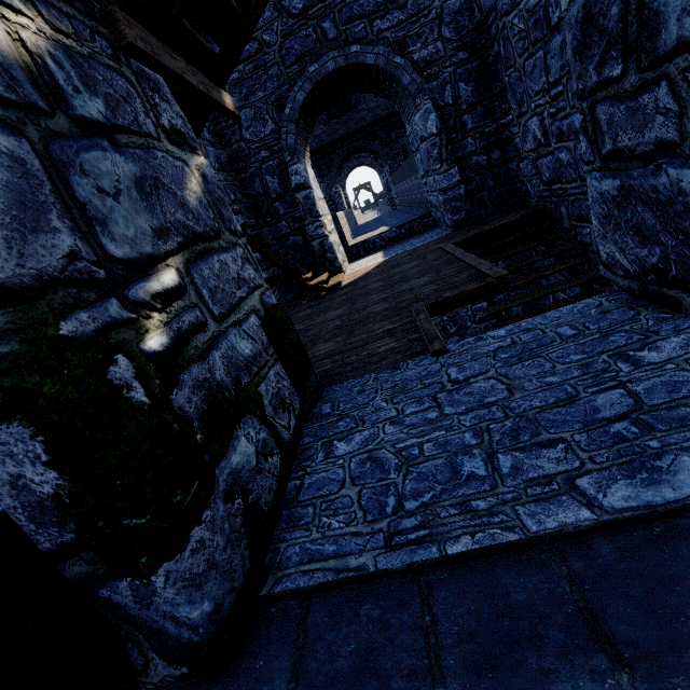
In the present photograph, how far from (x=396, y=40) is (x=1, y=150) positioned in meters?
8.50

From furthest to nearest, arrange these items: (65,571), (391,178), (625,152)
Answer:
(391,178)
(625,152)
(65,571)

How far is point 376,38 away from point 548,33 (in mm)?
3573

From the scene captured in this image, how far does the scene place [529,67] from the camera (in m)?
5.81

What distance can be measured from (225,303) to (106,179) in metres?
0.91

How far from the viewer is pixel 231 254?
265 cm

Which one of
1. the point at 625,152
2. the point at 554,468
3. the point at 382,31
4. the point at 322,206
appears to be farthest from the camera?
the point at 322,206

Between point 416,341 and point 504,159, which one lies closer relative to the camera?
point 416,341

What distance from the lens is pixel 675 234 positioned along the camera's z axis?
2.12m

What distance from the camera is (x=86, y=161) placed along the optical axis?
1536mm

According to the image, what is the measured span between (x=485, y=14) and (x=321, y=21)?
3219mm

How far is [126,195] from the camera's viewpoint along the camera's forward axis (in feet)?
5.63

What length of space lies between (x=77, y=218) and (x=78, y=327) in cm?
49

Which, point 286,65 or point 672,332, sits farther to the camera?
point 286,65

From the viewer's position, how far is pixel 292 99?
7.54 metres

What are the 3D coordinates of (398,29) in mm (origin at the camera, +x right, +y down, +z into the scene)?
(1093, -6459, 7066)

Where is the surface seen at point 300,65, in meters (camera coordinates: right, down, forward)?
(-0.96, -5.98, 7.38)

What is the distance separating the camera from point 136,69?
223cm

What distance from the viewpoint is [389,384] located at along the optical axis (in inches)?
118

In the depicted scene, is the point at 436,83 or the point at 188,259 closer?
the point at 188,259

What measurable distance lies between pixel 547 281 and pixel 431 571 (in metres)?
8.29

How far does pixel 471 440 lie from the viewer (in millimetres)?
2006

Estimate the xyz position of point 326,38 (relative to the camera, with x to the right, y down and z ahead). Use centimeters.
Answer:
(-39, -638, 718)
